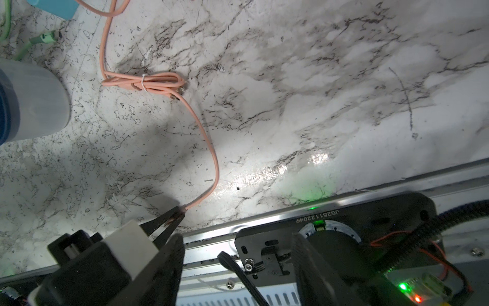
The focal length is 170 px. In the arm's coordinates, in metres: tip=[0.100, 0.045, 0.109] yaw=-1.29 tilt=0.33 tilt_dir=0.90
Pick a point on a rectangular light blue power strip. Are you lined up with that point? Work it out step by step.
Rectangular light blue power strip: at (65, 11)
Spot straight below the gripper: (257, 177)
Error right in the picture ~ -0.216 m
Error up in the picture ~ 0.171 m
Picture right, in the arm's axes = (cos(yaw), sin(yaw)) = (cos(-1.29), sin(-1.29)) = (0.277, -0.961)
Picture up, in the arm's axes = (-sin(yaw), cos(yaw)) = (0.961, 0.277)
Move = error right * picture right + error up * picture up = -0.216 * (0.277, -0.961) + 0.171 * (0.961, 0.277) = (0.104, 0.255) m
Target = tip + move = (0.100, 0.045) + (0.104, 0.255) = (0.204, 0.300) m
Distance to move = sqrt(0.104**2 + 0.255**2) = 0.275 m
Lined up (within 0.02 m)? 0.275 >= 0.02, so no
